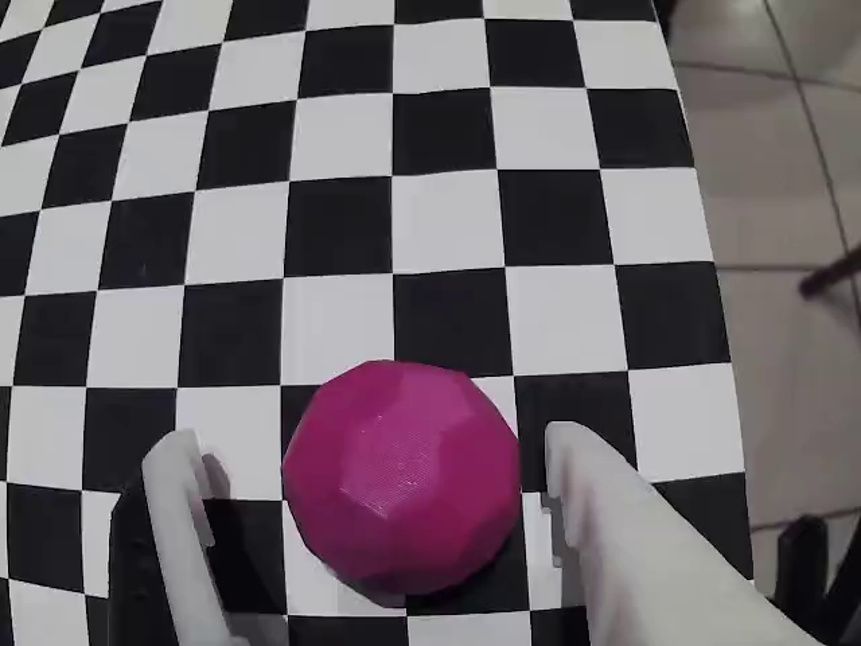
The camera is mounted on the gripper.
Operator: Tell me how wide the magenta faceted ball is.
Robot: 3.3 cm
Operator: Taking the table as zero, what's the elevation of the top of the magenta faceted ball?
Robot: 3.1 cm
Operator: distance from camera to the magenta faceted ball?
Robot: 9.1 cm
